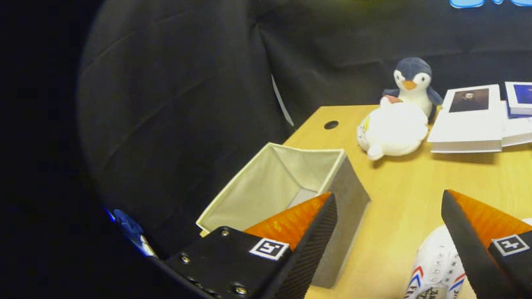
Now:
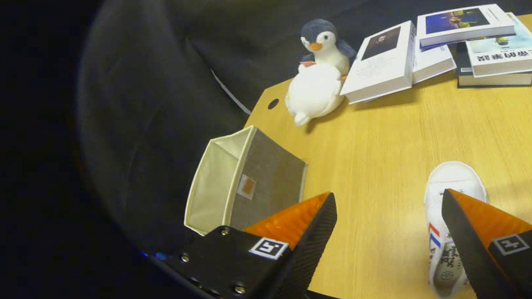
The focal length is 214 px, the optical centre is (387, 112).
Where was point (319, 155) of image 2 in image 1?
[386, 193]
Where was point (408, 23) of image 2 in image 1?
[496, 87]
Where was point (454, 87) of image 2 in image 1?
[530, 157]
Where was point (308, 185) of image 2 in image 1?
[369, 221]
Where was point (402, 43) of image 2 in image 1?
[493, 107]
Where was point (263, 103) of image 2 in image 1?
[317, 120]
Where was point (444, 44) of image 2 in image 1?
[531, 116]
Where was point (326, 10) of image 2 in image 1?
[418, 49]
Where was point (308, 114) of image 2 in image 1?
[384, 150]
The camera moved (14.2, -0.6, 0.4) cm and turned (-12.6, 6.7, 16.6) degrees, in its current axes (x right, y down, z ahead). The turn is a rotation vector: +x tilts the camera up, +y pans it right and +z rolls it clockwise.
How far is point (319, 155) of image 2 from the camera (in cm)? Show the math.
Same point in image 1: (386, 193)
Lens distortion: too large to triangulate
Depth by eye ≈ 45.0 cm
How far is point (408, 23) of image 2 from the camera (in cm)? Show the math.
Same point in image 1: (496, 87)
Lens distortion: too large to triangulate
Depth by eye ≈ 56.3 cm
